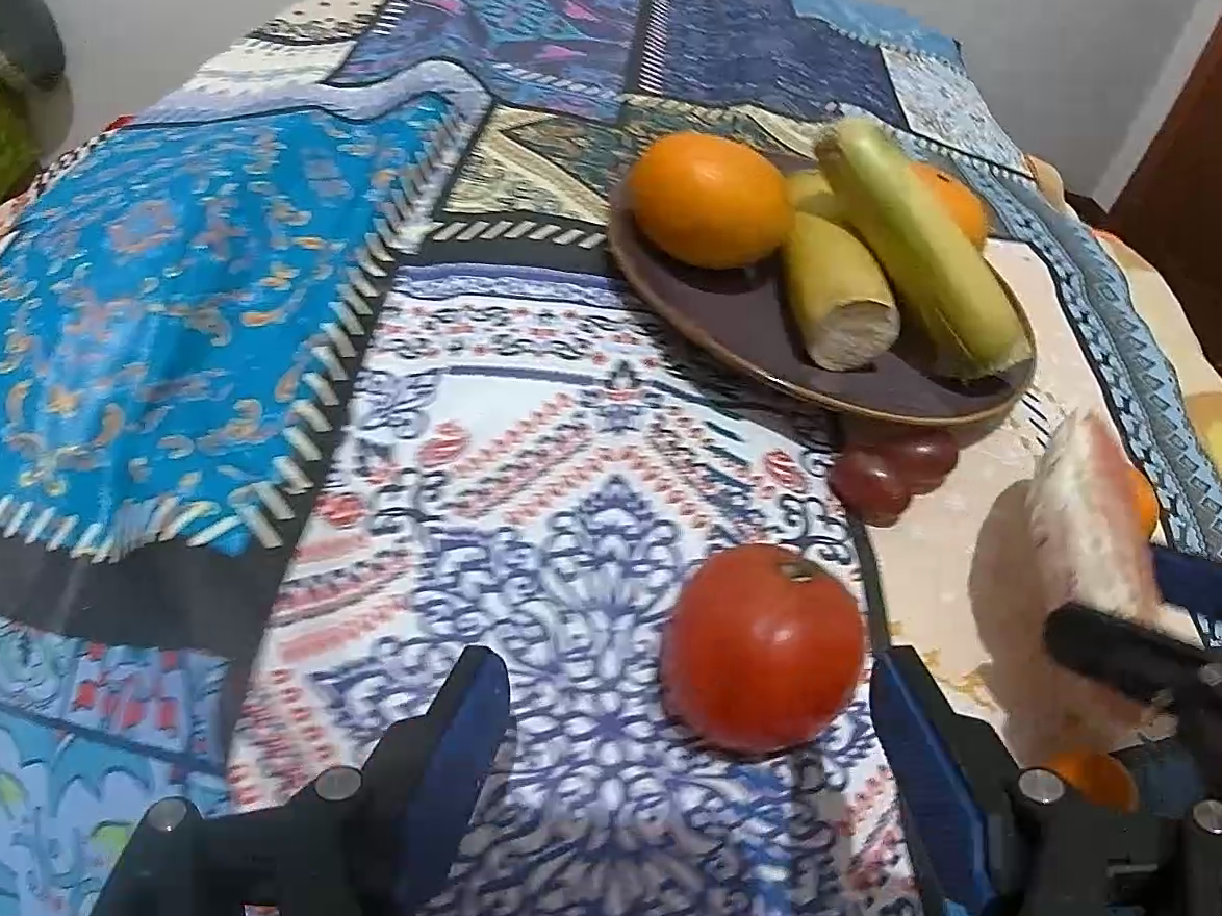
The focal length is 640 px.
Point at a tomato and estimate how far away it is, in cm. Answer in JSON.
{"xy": [763, 646], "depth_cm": 12.7}
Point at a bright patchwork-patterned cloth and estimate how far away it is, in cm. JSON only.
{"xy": [172, 362], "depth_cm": 15.9}
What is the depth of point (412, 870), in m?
0.065
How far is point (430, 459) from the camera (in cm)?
18.1
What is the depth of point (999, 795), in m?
0.070
